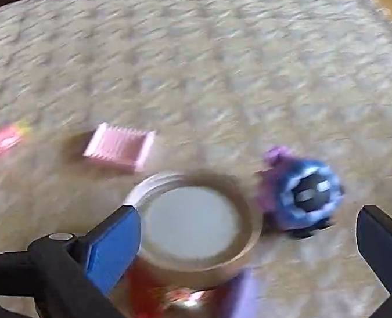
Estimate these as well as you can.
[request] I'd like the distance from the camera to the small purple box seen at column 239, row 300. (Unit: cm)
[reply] 22.9 centimeters
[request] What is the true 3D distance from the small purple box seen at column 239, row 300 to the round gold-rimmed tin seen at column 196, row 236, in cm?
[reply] 4.3 centimeters
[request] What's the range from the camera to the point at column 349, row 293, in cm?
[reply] 25.1 centimeters
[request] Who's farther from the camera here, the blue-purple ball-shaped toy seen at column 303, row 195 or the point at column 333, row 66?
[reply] the point at column 333, row 66
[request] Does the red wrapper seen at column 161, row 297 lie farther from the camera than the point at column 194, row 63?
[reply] nope
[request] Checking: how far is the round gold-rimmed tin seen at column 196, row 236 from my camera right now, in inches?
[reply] 9.4 inches
